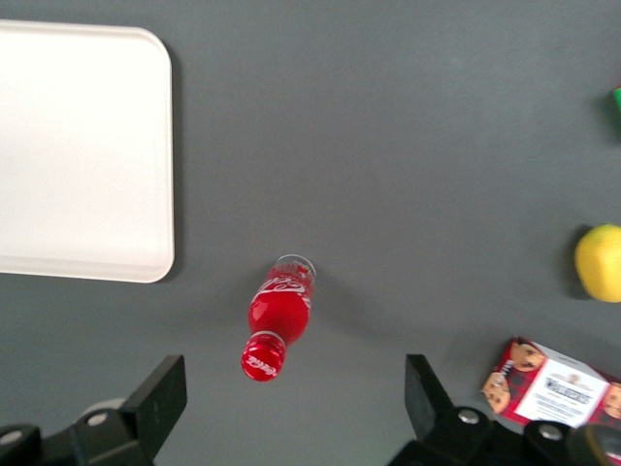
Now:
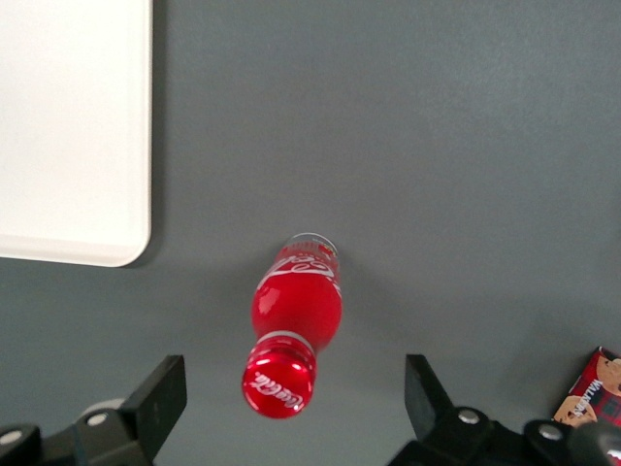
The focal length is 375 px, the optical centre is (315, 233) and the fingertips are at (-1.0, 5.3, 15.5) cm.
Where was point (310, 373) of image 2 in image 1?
[280, 355]
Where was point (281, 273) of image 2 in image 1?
[267, 291]
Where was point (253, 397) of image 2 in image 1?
[247, 369]
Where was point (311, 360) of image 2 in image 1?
[282, 348]
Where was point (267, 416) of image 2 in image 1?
[254, 379]
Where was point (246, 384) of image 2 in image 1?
[243, 362]
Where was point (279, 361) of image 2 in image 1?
[262, 348]
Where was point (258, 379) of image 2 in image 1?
[250, 358]
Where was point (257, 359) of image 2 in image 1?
[250, 347]
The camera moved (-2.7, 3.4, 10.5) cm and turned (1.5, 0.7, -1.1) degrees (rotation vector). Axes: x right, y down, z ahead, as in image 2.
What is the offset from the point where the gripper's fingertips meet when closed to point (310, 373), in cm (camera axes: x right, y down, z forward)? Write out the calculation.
Same point in image 1: (280, 355)
Lens distortion: small
Without the rotation = (280, 355) rotated by (-1.5, -0.7, 1.1) degrees = (273, 365)
Shift in x = 273 − 310 = -37 px
Pixels from centre = 273 − 315 = -42 px
Depth = (focal length × move right − pixels from centre × move ahead) / shift = (375 × (-2.7) − (-42) × 10.5) / (-37) = (-1012.5 − (-441)) / (-37) = -571.5 / (-37) = 15.4 cm
Right of the camera = (x − centre x) × depth / focal length = (310 − 315) × 15.4 / 375 = -0.2 cm
Down from the camera = (y − centre y) × depth / focal length = (373 − 233) × 15.4 / 375 = 5.7 cm
From the fingertips = (right, down, depth) − fingertips = (-0.2, 5.7, 15.4) − (-1.0, 5.3, 15.5) = (0.8, 0.4, -0.1) cm
Between the fingers? yes
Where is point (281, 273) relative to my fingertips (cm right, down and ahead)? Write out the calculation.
Same point in image 1: (267, 291)
Lens distortion: small
Without the rotation = (267, 291) rotated by (-1.5, -0.7, 1.1) degrees = (261, 300)
Shift in y = 300 − 273 = 27 px
Pixels from centre = 300 − 233 = 67 px
Depth = (focal length × move down − pixels from centre × move ahead) / shift = (375 × 3.4 − 67 × 10.5) / 27 = (1275 − 703.5) / 27 = 571.5 / 27 = 21.2 cm
Right of the camera = (x − centre x) × depth / focal length = (281 − 315) × 21.2 / 375 = -1.9 cm
Down from the camera = (y − centre y) × depth / focal length = (273 − 233) × 21.2 / 375 = 2.3 cm
From the fingertips = (right, down, depth) − fingertips = (-1.9, 2.3, 21.2) − (-1.0, 5.3, 15.5) = (-0.9, -3.0, 5.7) cm
Between the fingers? no
